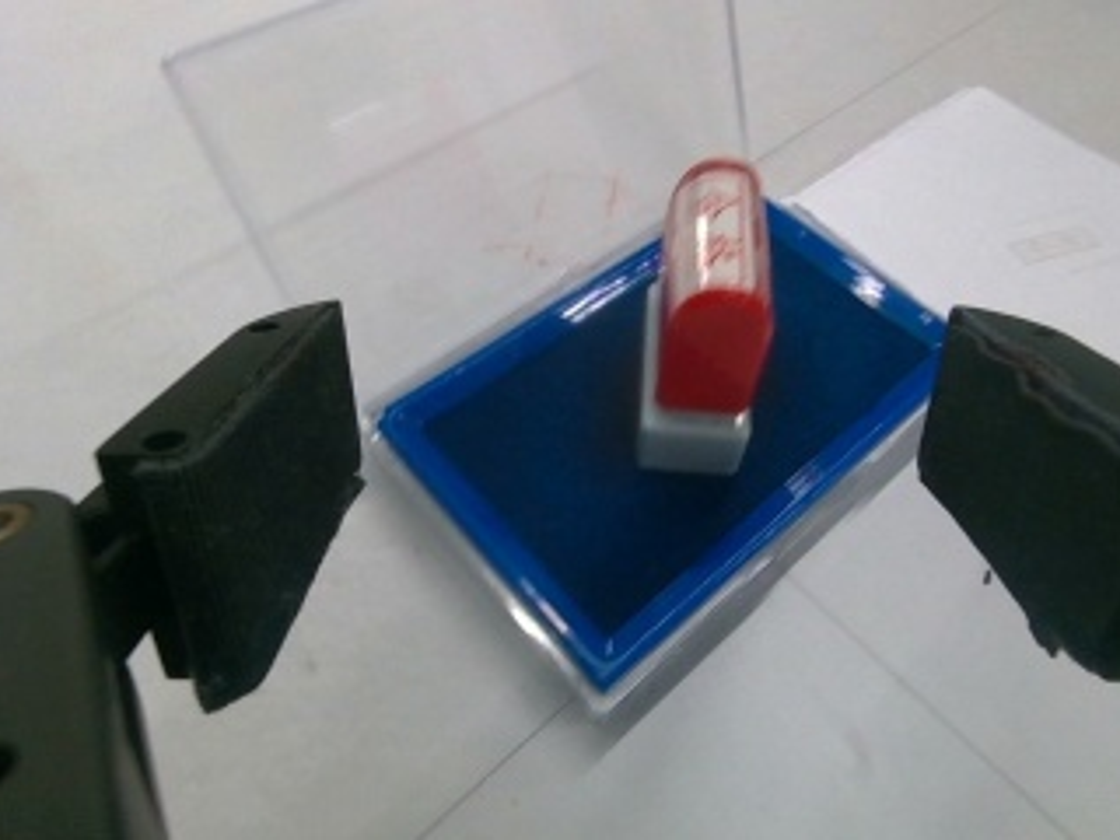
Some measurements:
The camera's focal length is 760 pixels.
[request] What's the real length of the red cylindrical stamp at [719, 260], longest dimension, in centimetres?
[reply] 5.1
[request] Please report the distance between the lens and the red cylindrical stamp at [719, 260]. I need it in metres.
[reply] 0.139
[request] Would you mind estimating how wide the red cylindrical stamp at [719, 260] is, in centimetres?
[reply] 1.9
